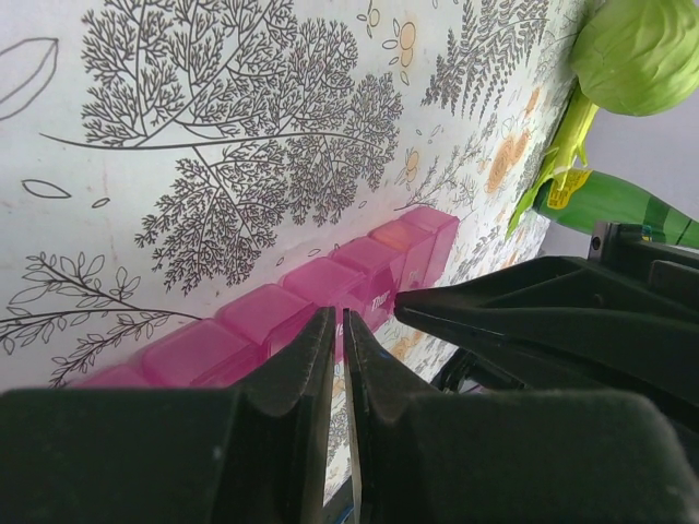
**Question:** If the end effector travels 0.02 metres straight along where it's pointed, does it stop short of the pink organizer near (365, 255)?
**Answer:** Yes

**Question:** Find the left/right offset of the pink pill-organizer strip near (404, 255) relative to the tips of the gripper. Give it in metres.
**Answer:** Roughly 0.029 metres to the right for the pink pill-organizer strip near (404, 255).

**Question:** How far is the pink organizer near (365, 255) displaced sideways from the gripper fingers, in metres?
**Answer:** Roughly 0.011 metres to the right for the pink organizer near (365, 255).

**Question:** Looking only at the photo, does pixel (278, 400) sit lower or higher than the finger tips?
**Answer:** In the photo, pixel (278, 400) appears lower than the finger tips.

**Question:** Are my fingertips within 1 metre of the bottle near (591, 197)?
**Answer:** Yes

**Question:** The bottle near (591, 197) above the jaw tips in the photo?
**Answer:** Yes.

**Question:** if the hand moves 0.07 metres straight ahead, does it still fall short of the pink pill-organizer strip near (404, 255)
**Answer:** No

